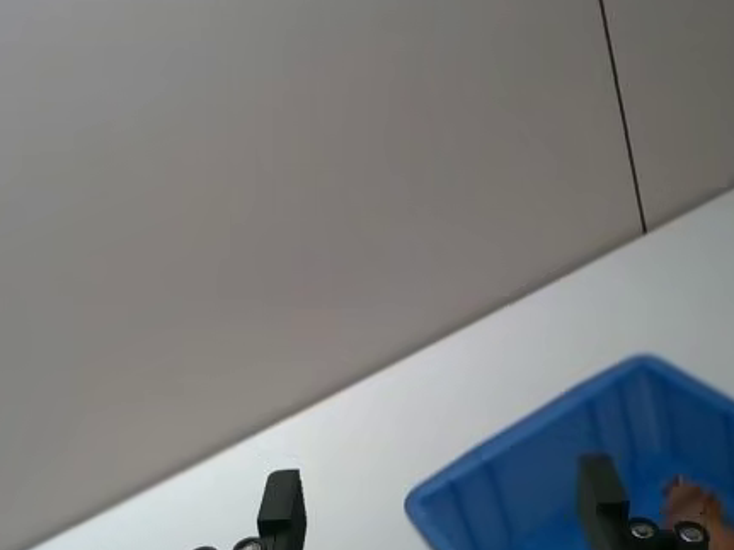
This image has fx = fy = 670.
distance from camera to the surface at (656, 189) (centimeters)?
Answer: approx. 67.8 cm
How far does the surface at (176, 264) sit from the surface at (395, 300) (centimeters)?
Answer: approx. 19.5 cm
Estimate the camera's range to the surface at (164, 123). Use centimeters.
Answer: approx. 50.6 cm
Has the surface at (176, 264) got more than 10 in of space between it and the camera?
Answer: yes
